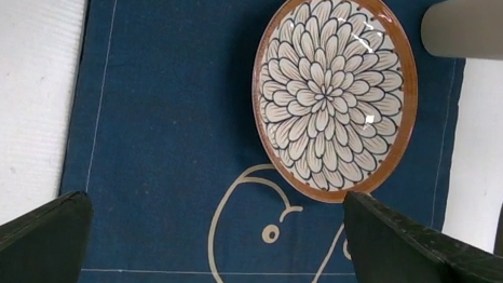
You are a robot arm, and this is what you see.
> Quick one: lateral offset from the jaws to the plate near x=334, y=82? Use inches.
4 in right.
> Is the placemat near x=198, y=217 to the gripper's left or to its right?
Should be left.
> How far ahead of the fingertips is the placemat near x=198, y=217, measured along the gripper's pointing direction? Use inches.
4 in.
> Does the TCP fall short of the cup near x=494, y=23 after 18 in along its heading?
No.
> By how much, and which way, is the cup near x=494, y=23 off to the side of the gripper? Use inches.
Estimate: 10 in right.
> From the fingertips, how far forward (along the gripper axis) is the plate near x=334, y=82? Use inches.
10 in or so.
